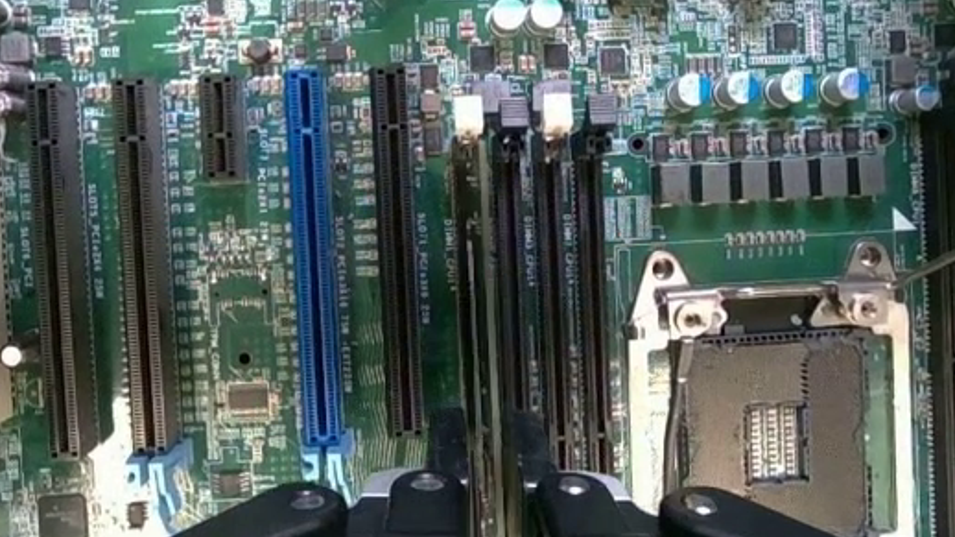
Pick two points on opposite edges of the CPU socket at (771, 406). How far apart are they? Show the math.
Physical size ~ 7.9 cm
Endpoints: (628, 412), (914, 401)
Size in the image = sqrt((914 - 628)**2 + (412 - 401)**2) = 286 px
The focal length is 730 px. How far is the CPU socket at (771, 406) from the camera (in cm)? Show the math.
Distance from the camera = focal length * physical size / size in the image = 730 * 7.9 / 286 = 20.2 cm
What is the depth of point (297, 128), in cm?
17.6
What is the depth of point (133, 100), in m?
0.18
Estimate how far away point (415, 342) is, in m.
0.18
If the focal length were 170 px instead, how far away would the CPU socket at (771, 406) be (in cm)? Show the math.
Distance from the camera = focal length * physical size / size in the image = 170 * 7.9 / 286 = 4.7 cm
